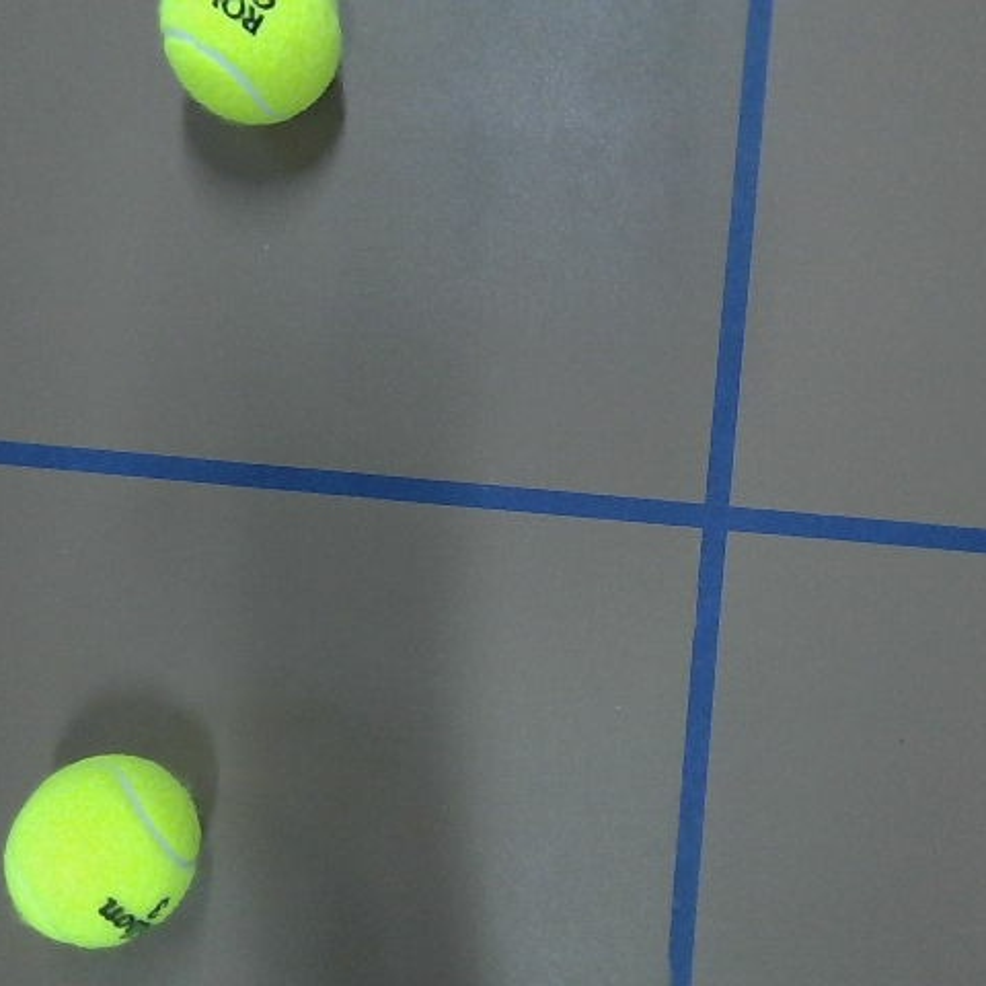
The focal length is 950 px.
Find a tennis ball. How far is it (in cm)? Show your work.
Position in the image: (101, 851)
Edges: (15, 821), (189, 879)
Apparent size = sqrt((189 - 15)**2 + (879 - 821)**2) = 183 px
Physical size ~ 6.5 cm
Depth = focal length * physical size / apparent size = 950 * 6.5 / 183 = 33.7 cm
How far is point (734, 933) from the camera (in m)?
0.386
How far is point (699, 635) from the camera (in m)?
0.391
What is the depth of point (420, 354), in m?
0.398
